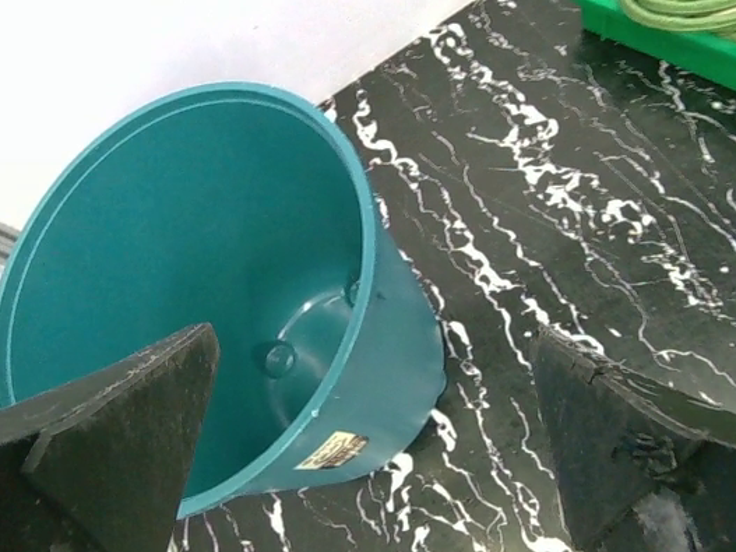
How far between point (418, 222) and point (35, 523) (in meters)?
0.504

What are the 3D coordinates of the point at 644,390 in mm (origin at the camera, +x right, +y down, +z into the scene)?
(48, 20, 93)

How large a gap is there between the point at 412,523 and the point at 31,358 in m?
0.320

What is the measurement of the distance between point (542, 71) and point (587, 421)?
545 mm

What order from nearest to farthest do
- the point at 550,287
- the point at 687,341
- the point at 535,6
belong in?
the point at 687,341 < the point at 550,287 < the point at 535,6

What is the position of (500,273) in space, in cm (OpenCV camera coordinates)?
(12.5, -0.3, 51.3)

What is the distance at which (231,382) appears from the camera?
0.508 m

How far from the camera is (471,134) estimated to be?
0.576 meters

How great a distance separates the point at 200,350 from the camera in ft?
0.458

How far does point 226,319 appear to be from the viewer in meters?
0.505

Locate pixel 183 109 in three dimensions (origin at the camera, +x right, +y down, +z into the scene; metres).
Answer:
(-0.117, -0.105, 0.344)

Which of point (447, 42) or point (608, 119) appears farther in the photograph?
point (447, 42)

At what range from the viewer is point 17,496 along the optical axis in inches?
2.84

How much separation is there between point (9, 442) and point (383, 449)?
1.138 feet

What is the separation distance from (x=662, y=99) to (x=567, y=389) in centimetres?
50.4

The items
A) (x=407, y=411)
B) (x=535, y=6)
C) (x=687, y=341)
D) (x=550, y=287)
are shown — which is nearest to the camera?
(x=407, y=411)

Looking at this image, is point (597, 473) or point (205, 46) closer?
point (597, 473)

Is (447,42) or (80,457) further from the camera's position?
(447,42)

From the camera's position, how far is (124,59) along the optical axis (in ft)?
1.705

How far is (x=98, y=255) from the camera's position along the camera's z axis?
381 mm

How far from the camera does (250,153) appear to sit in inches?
15.07

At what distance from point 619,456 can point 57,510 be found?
0.296 ft

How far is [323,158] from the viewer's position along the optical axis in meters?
0.356
